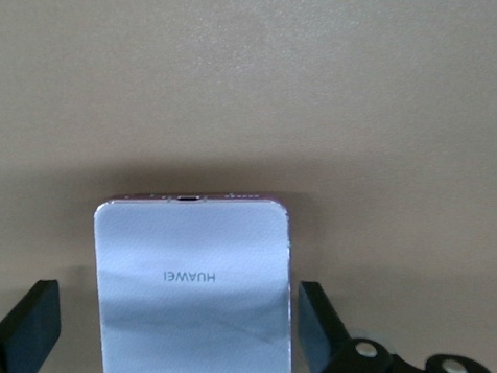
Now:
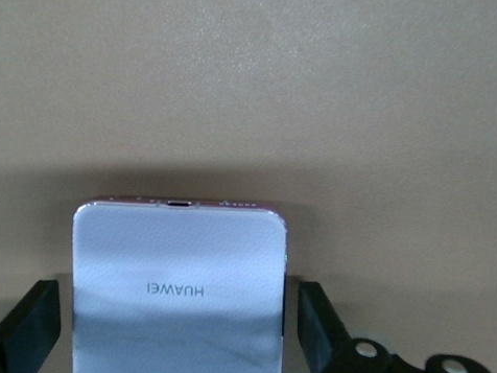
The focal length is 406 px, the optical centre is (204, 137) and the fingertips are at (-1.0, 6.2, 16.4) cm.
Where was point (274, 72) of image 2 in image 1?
[270, 72]
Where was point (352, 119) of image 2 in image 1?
[346, 111]
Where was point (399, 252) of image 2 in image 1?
[398, 234]
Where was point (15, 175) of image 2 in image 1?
[38, 179]
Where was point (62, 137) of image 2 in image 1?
[79, 143]
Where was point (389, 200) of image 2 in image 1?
[386, 185]
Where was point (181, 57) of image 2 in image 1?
[183, 63]
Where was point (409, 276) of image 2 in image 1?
[409, 256]
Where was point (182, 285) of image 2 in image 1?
[195, 272]
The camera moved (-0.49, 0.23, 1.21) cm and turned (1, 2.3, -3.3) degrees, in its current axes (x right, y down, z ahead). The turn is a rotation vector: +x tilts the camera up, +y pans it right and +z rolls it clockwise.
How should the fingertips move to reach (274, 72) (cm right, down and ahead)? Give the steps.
Same point in image 1: (270, 72)
Lens distortion: small
With the camera's turn undone = (270, 72) rotated by (-1, -2.3, 3.3) degrees = (257, 83)
Parallax in x = 257 - 274 = -17 px
Pixels from centre = 257 - 204 = 53 px
Depth = (focal length × move right - pixels from centre × move ahead) / parallax = (406 × (-0.49) - 53 × 1.21) / (-17) = (-198.94 - 64.13) / (-17) = -263.07 / (-17) = 15.5 cm
Right of the camera = (x - centre x) × depth / focal length = (274 - 204) × 15.5 / 406 = 2.7 cm
Down from the camera = (y - centre y) × depth / focal length = (72 - 137) × 15.5 / 406 = -2.5 cm
From the fingertips = (right, down, depth) - fingertips = (2.7, -2.5, 15.5) - (-1.0, 6.2, 16.4) = (3.7, -8.7, -0.9) cm
If I closed now, would that point be between the fingertips? no
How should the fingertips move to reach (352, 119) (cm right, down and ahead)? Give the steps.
Same point in image 1: (346, 111)
Lens distortion: small
With the camera's turn undone = (346, 111) rotated by (-1, -2.3, 3.3) degrees = (329, 126)
Parallax in x = 329 - 352 = -23 px
Pixels from centre = 329 - 204 = 125 px
Depth = (focal length × move right - pixels from centre × move ahead) / parallax = (406 × (-0.49) - 125 × 1.21) / (-23) = (-198.94 - 151.25) / (-23) = -350.19 / (-23) = 15.2 cm
Right of the camera = (x - centre x) × depth / focal length = (352 - 204) × 15.2 / 406 = 5.5 cm
Down from the camera = (y - centre y) × depth / focal length = (119 - 137) × 15.2 / 406 = -0.7 cm
From the fingertips = (right, down, depth) - fingertips = (5.5, -0.7, 15.2) - (-1.0, 6.2, 16.4) = (6.5, -6.9, -1.2) cm
If I closed now, would that point be between the fingertips? no
